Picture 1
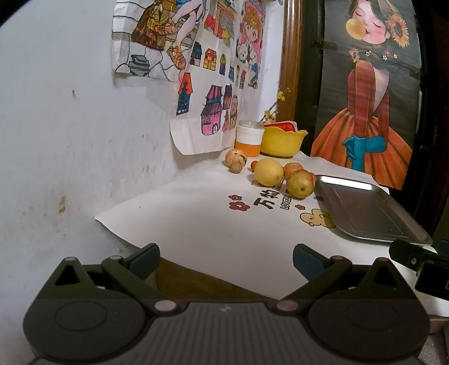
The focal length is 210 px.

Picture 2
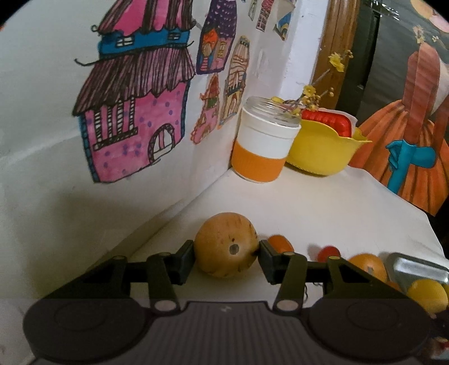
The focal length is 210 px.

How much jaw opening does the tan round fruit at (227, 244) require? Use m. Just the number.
0.047
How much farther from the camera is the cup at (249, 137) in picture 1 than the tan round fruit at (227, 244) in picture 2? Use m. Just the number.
0.443
